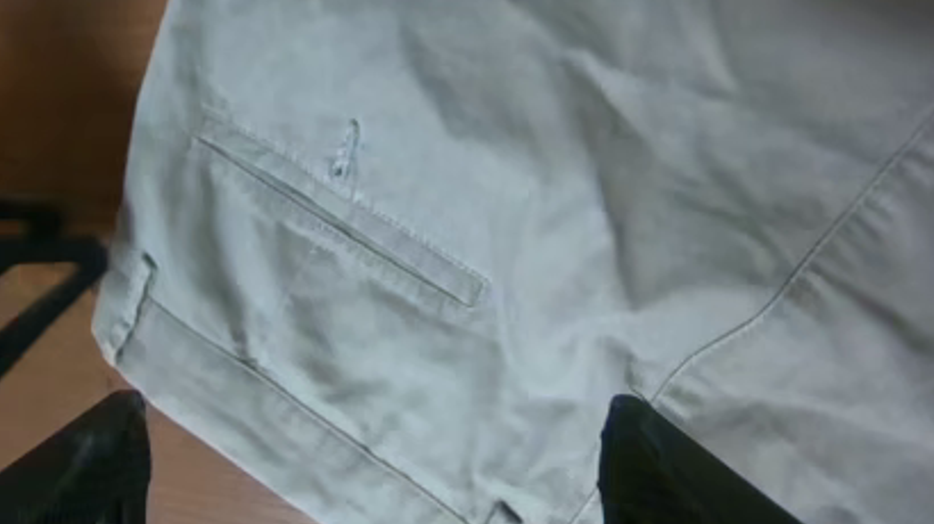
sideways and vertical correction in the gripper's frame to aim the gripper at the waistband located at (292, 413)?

1.4 inches left and 5.5 inches down

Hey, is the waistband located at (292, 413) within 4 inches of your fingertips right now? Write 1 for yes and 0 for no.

0

